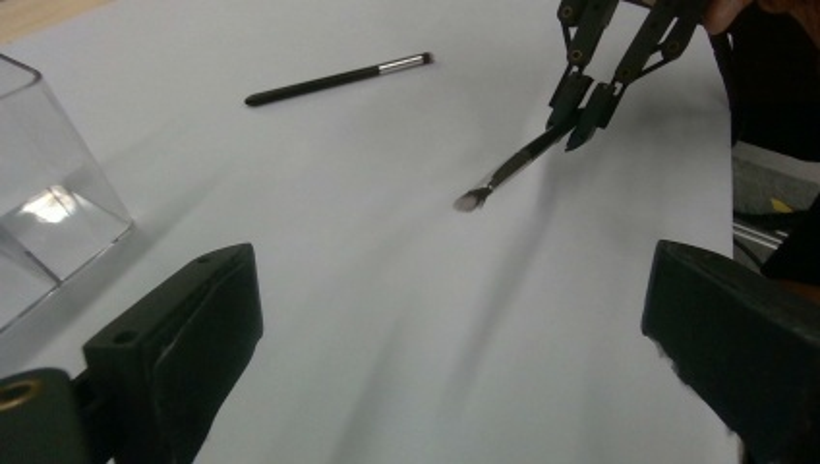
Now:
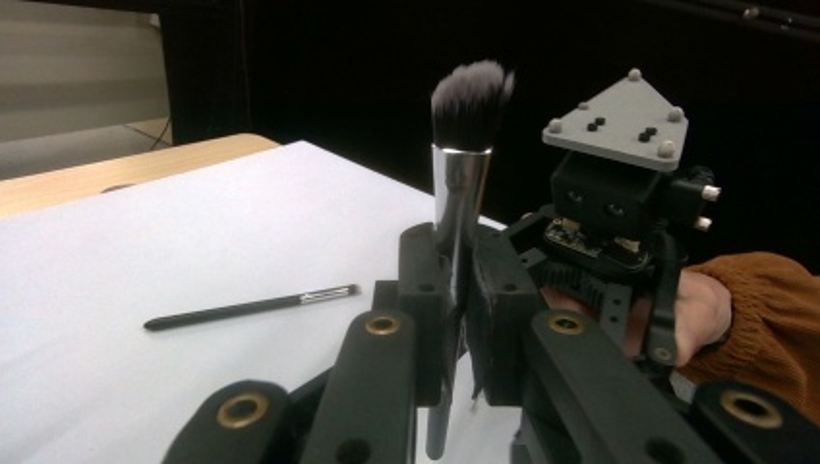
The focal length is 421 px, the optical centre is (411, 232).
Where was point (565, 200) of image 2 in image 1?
moved
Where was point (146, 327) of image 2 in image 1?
[246, 103]
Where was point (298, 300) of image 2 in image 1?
[377, 71]
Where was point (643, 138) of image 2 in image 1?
out of view
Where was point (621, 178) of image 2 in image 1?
out of view
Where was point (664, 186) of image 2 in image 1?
moved
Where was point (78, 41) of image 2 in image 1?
out of view
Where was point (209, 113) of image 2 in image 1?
out of view
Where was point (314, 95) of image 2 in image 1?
out of view
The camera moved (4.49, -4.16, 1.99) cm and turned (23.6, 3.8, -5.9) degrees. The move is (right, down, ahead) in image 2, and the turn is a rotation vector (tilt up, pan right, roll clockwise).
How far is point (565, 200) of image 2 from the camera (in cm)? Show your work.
In image 1: it moved, so can't triangulate
Depth by eye ≈ 20.3 cm
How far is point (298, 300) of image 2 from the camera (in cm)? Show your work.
In image 1: (377, 71)
Lens distortion: small
With the camera's turn undone = (377, 71) rotated by (-23.6, -3.8, 5.9) degrees = (359, 247)
Parallax in x = 359 - 298 = 61 px
Pixels from centre = 359 - 411 = -52 px
Depth = (focal length · move right - pixels from centre · move ahead) / parallax = (421 · 4.49 - (-52) · 1.99) / 61 = (1890.29 - (-103.48)) / 61 = 1993.77 / 61 = 32.7 cm
